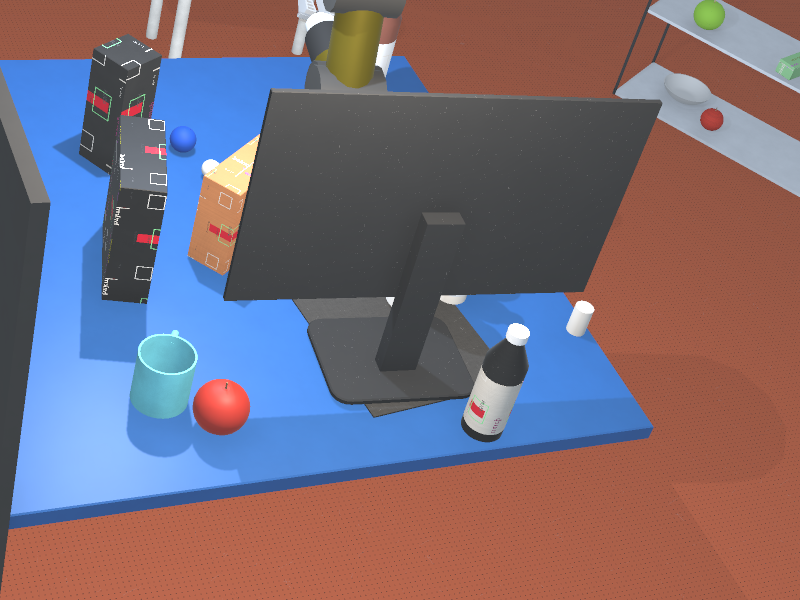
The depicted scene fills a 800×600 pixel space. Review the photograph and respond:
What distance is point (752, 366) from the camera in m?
3.53

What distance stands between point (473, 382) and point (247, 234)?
0.44 m

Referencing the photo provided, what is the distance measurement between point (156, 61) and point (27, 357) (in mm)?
781

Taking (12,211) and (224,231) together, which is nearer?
(12,211)

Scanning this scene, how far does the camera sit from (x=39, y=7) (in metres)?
3.93

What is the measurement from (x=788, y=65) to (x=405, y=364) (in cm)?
216.7

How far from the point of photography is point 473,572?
285.7 centimetres

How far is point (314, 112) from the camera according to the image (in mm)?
1898

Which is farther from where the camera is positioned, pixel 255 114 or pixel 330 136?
pixel 255 114

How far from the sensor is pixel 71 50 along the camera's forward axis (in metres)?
3.82

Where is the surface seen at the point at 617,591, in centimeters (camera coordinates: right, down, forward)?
(40.6, 54.4, 290.8)

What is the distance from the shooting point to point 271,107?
73.71 inches

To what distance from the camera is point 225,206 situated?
2235mm

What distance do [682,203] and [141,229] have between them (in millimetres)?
2139

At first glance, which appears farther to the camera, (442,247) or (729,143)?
(729,143)

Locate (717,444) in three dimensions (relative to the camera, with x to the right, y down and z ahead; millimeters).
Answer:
(672, 306, 3296)

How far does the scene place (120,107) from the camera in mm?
2345
